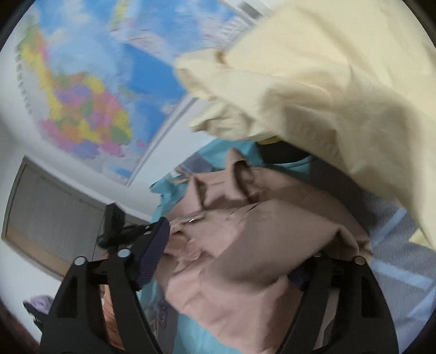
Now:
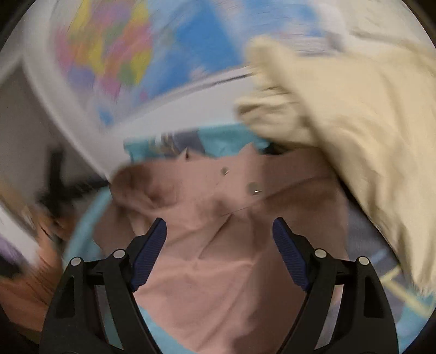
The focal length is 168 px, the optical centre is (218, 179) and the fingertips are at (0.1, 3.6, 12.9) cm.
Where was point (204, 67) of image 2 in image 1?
[168, 102]
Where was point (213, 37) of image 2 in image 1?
[161, 74]
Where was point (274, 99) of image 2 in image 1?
[214, 109]
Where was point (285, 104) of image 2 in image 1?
[224, 109]
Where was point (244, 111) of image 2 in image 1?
[205, 128]
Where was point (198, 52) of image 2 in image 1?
[157, 93]
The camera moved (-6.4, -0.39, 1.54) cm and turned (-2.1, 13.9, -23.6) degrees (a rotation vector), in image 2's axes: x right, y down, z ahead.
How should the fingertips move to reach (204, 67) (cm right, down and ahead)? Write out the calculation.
Same point in image 1: (168, 102)
Lens distortion: significant, but it mostly cancels in the depth
Without the rotation = (168, 102) rotated by (2.1, -13.9, 23.6) degrees = (161, 64)
Parallax in x = 161 - 204 = -43 px
Pixels from centre = 161 - 218 = -57 px
Depth = (focal length * move right - pixels from centre * move ahead) / parallax = (168 * (-6.4) - (-57) * 1.54) / (-43) = (-1075.2 - (-87.78)) / (-43) = -987.42 / (-43) = 23.0 cm
Right of the camera ≈ -2.3 cm
Down from the camera ≈ -18.4 cm
Offset = (right, down, depth) - fingertips = (-2.3, -18.4, 23.0) - (0.1, 3.6, 12.9) = (-2.4, -22.0, 10.1) cm
Would the fingertips close on that exact spot? no
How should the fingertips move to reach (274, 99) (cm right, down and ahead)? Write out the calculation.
Same point in image 1: (214, 109)
Lens distortion: too large to triangulate
Estimated depth ≈ 13.6 cm
Right of the camera ≈ 5.2 cm
Down from the camera ≈ -7.4 cm
Offset = (right, down, depth) - fingertips = (5.2, -7.4, 13.6) - (0.1, 3.6, 12.9) = (5.1, -11.0, 0.7) cm
Would the fingertips close on that exact spot? no
